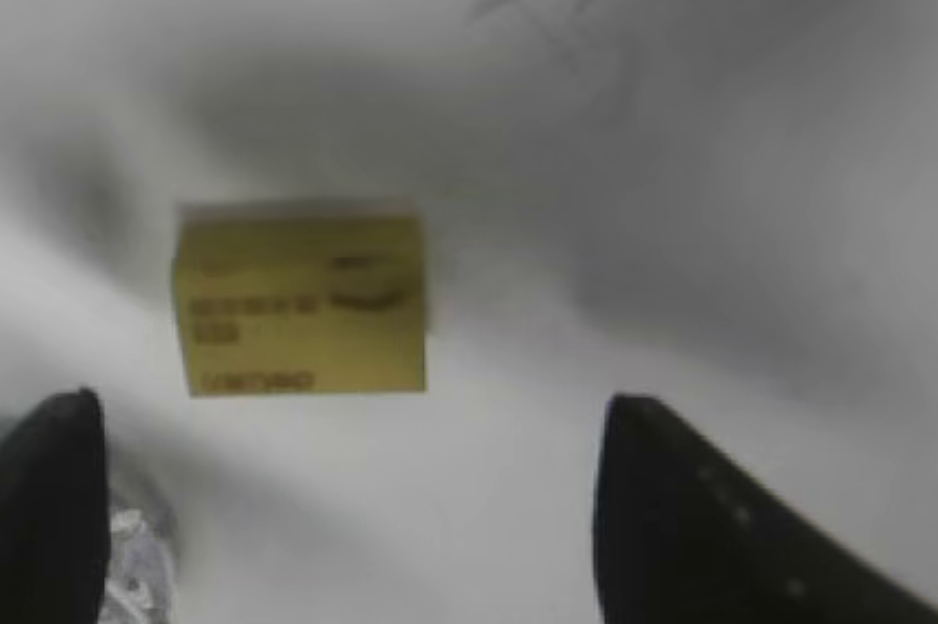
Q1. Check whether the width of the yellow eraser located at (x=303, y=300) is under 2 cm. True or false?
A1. false

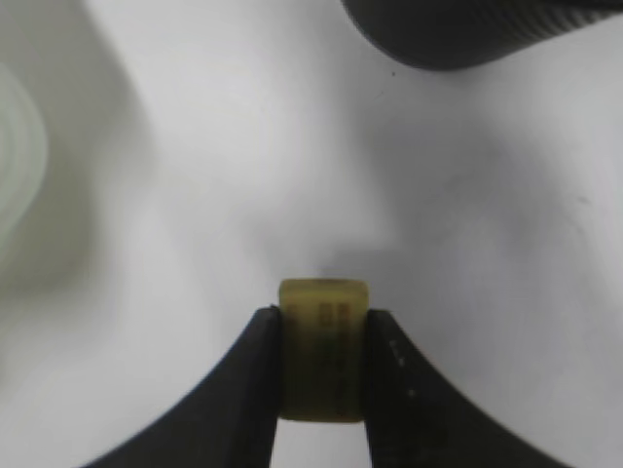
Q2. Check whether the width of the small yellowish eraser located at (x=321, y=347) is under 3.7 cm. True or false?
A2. true

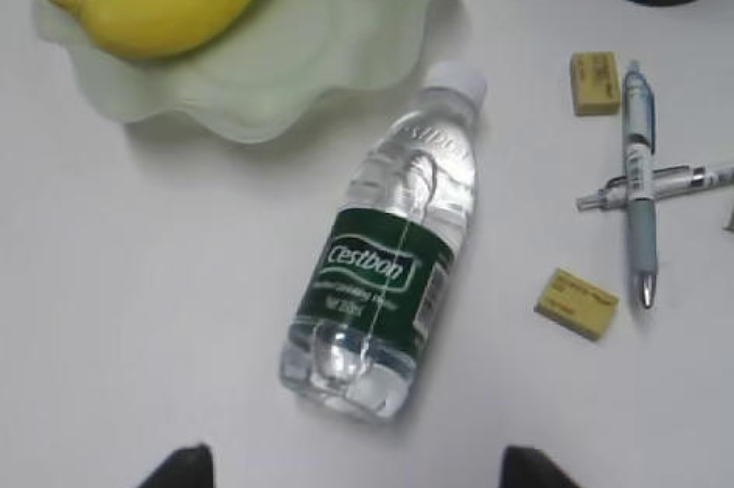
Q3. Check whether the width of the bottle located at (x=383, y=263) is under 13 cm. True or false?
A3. true

